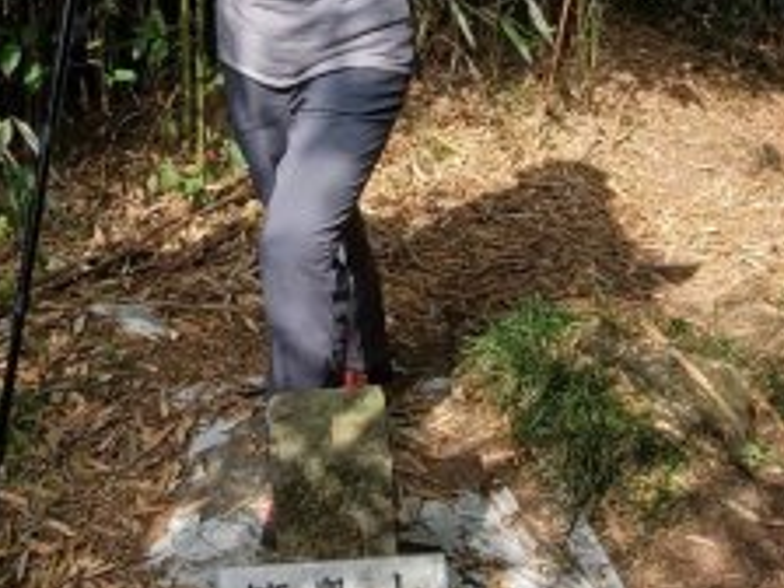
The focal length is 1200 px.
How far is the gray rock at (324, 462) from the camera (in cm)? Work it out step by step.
Edge pixels: (329, 389), (329, 560)
Actual size ≈ 24.9 cm
Apparent size = 560 - 389 = 171 px
Distance from the camera = focal length × actual size / apparent size = 1200 × 24.9 / 171 = 174.7 cm
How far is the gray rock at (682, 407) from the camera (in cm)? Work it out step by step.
Edge pixels: (627, 369), (756, 427)
Actual size ≈ 27.0 cm
Apparent size = √((756 - 627)² + (427 - 369)²) = 141 px
Distance from the camera = focal length × actual size / apparent size = 1200 × 27.0 / 141 = 229.8 cm
